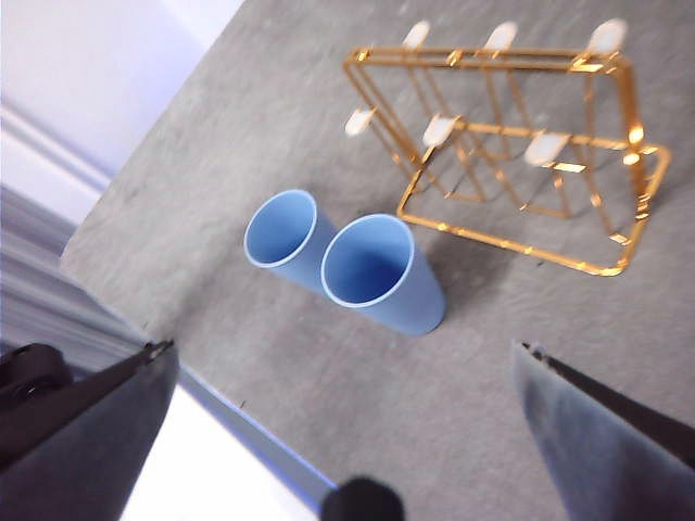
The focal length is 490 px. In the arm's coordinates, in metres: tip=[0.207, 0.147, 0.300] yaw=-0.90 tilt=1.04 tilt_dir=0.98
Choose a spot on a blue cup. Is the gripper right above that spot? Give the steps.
Blue cup: pixel (377, 274)
Spot straight below the gripper: (538, 503)
Gap right in the picture ≈ -0.098 m
Gap up in the picture ≈ 0.189 m
Picture right, in the arm's axes = (cos(yaw), sin(yaw)) = (cos(-0.90), sin(-0.90)) = (0.622, -0.783)
Picture up, in the arm's axes = (-sin(yaw), cos(yaw)) = (0.783, 0.622)
Move = gap right × picture right + gap up × picture up = -0.098 × (0.622, -0.783) + 0.189 × (0.783, 0.622) = (0.087, 0.194) m
Goal = tip + move = (0.207, 0.147) + (0.087, 0.194) = (0.294, 0.341) m
Length of the move = √(0.087² + 0.194²) = 0.213 m
Lined up (within 0.02 m)? 0.213 ≥ 0.02, so no
